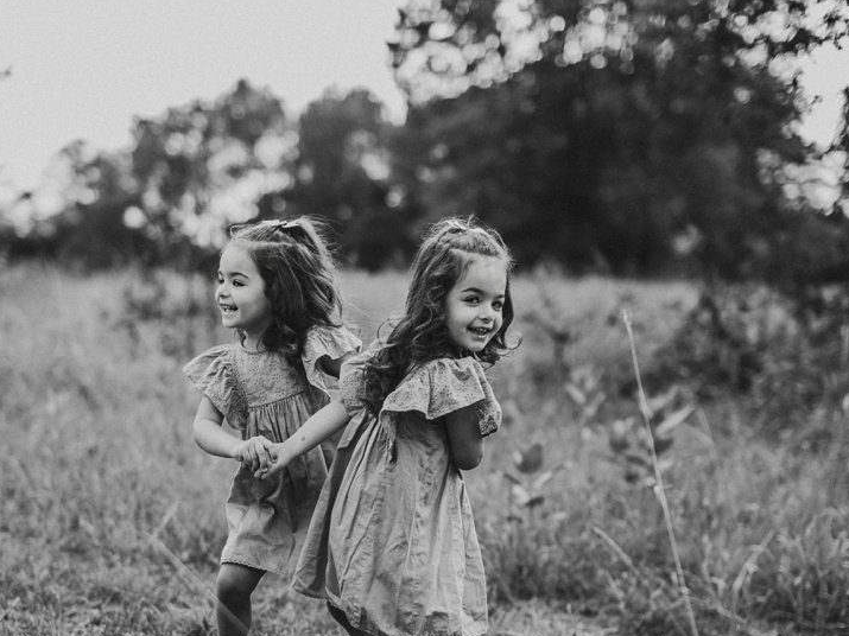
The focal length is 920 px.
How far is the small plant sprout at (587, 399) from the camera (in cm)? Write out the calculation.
Endpoints: (572, 367), (598, 421)
Physical size ≈ 31.1 cm
Size in the image = sqrt((598 - 572)^2 + (421 - 367)^2) = 60 px
Depth = focal length * physical size / size in the image = 920 * 31.1 / 60 = 476.9 cm
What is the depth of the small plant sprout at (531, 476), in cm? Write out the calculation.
Endpoints: (518, 450), (538, 506)
Physical size ≈ 27.2 cm
Size in the image = sqrt((538 - 518)^2 + (506 - 450)^2) = 59 px
Depth = focal length * physical size / size in the image = 920 * 27.2 / 59 = 424.1 cm
